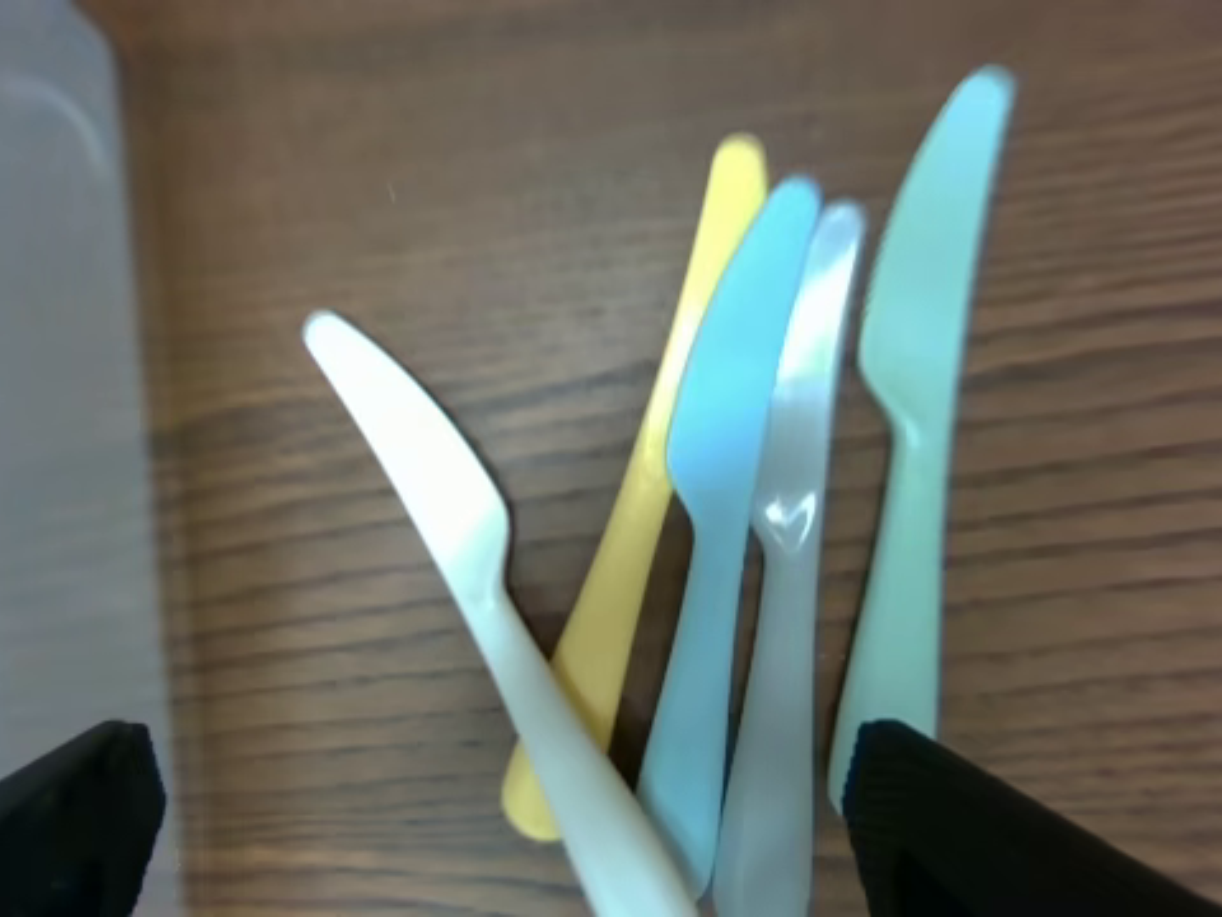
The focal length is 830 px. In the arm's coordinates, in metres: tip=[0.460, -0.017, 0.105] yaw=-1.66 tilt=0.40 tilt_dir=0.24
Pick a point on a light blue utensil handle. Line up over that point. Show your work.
Light blue utensil handle: at (683, 773)
Where the gripper would land: (554, 575)
Offset right in the picture ≈ 0.032 m
Offset up in the picture ≈ -0.045 m
Picture right, in the arm's axes = (cos(yaw), sin(yaw)) = (cos(-1.66), sin(-1.66)) = (-0.089, -0.996)
Picture up, in the arm's axes = (-sin(yaw), cos(yaw)) = (0.996, -0.089)
Move = offset right × picture right + offset up × picture up = 0.032 × (-0.089, -0.996) + (-0.045) × (0.996, -0.089) = (-0.048, -0.028) m
Target = tip + move = (0.460, -0.017) + (-0.048, -0.028) = (0.412, -0.045) m
Distance to move = √((-0.048)² + (-0.028)²) = 0.056 m
Lined up already (within 0.02 m)? 0.056 ≥ 0.02, so no
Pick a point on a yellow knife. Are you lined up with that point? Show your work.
Yellow knife: at (596, 638)
Where the gripper would land: (554, 575)
Offset right in the picture ≈ 0.011 m
Offset up in the picture ≈ -0.014 m
Picture right, in the arm's axes = (cos(yaw), sin(yaw)) = (cos(-1.66), sin(-1.66)) = (-0.089, -0.996)
Picture up, in the arm's axes = (-sin(yaw), cos(yaw)) = (0.996, -0.089)
Move = offset right × picture right + offset up × picture up = 0.011 × (-0.089, -0.996) + (-0.014) × (0.996, -0.089) = (-0.015, -0.010) m
Target = tip + move = (0.460, -0.017) + (-0.015, -0.010) = (0.445, -0.027) m
Distance to move = √((-0.015)² + (-0.010)²) = 0.018 m
Lined up (within 0.02 m)? 0.018 < 0.02, so yes
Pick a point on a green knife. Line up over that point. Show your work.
Green knife: at (915, 327)
Where the gripper would land: (554, 575)
Offset right in the picture ≈ 0.083 m
Offset up in the picture ≈ 0.062 m
Picture right, in the arm's axes = (cos(yaw), sin(yaw)) = (cos(-1.66), sin(-1.66)) = (-0.089, -0.996)
Picture up, in the arm's axes = (-sin(yaw), cos(yaw)) = (0.996, -0.089)
Move = offset right × picture right + offset up × picture up = 0.083 × (-0.089, -0.996) + 0.062 × (0.996, -0.089) = (0.054, -0.088) m
Target = tip + move = (0.460, -0.017) + (0.054, -0.088) = (0.514, -0.105) m
Distance to move = √(0.054² + (-0.088)²) = 0.103 m
Lined up already (within 0.02 m)? 0.103 ≥ 0.02, so no
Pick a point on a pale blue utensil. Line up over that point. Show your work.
Pale blue utensil: at (716, 431)
Where the gripper would land: (554, 575)
Offset right in the picture ≈ 0.038 m
Offset up in the picture ≈ 0.037 m
Picture right, in the arm's axes = (cos(yaw), sin(yaw)) = (cos(-1.66), sin(-1.66)) = (-0.089, -0.996)
Picture up, in the arm's axes = (-sin(yaw), cos(yaw)) = (0.996, -0.089)
Move = offset right × picture right + offset up × picture up = 0.038 × (-0.089, -0.996) + 0.037 × (0.996, -0.089) = (0.033, -0.041) m
Target = tip + move = (0.460, -0.017) + (0.033, -0.041) = (0.493, -0.058) m
Distance to move = √(0.033² + (-0.041)²) = 0.053 m
Lined up already (within 0.02 m)? 0.053 ≥ 0.02, so no
